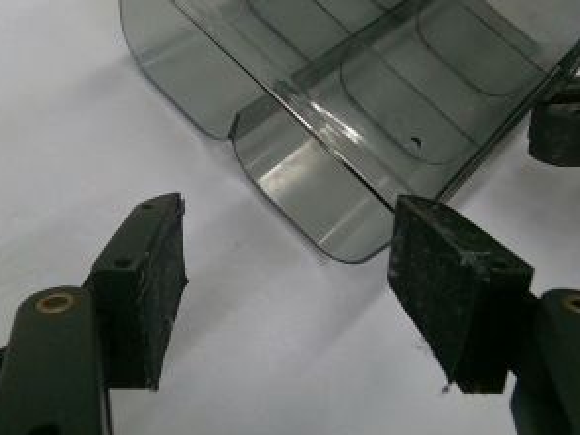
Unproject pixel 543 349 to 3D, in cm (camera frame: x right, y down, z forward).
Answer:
(3.5, 1.9, 6.4)

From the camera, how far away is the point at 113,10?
6.68 inches

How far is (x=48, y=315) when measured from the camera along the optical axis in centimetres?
6.3

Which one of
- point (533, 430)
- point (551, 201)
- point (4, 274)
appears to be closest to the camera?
point (533, 430)

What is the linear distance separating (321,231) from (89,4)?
5.19 inches

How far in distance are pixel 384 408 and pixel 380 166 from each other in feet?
0.287

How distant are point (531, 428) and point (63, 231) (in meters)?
0.127

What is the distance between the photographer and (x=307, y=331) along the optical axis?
0.139 m

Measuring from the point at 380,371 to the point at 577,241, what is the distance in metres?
0.112

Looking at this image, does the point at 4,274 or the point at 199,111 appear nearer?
the point at 4,274

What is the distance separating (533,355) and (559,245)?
0.143 meters

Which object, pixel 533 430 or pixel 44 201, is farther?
pixel 44 201

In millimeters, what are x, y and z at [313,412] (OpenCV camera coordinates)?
(7, 59, 129)

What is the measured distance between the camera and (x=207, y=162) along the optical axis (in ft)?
0.501

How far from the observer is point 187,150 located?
0.500 feet

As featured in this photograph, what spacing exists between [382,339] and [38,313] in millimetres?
111

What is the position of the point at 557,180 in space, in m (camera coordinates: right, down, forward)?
(0.118, -0.017, 0.203)

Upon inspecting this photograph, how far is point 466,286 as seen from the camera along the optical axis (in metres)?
0.072

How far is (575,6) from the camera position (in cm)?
21.4

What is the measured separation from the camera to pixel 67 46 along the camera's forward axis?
157 millimetres

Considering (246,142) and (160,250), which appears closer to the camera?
(160,250)

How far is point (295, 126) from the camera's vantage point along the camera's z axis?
168 millimetres

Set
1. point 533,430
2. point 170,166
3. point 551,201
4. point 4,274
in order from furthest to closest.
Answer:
point 551,201, point 170,166, point 4,274, point 533,430
